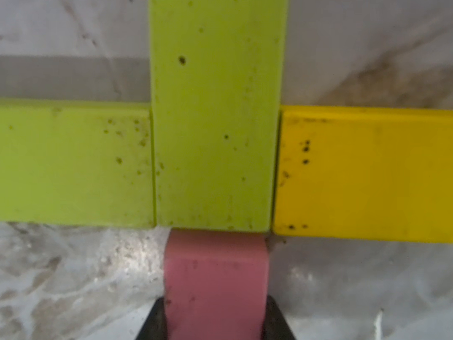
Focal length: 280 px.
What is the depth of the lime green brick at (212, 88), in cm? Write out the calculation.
Actual size ≈ 2.9 cm
Opposite edges: (152, 88), (280, 89)
Size in pixels = sqrt((280 - 152)^2 + (89 - 88)^2) = 128 px
Distance from the camera = focal length * actual size / size in pixels = 280 * 2.9 / 128 = 6.3 cm
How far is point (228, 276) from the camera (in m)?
0.077
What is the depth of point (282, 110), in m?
0.067
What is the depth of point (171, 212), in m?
0.072
